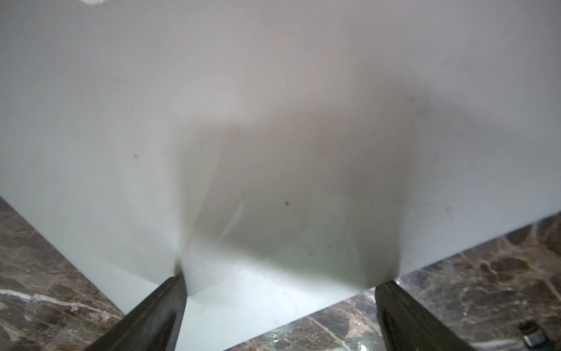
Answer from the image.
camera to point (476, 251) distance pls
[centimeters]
~9.0 cm.

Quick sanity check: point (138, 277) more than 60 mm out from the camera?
Yep.

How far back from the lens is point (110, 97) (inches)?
~3.0 in.

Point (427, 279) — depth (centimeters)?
~9.7 cm.

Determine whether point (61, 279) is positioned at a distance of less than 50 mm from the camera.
Nope.

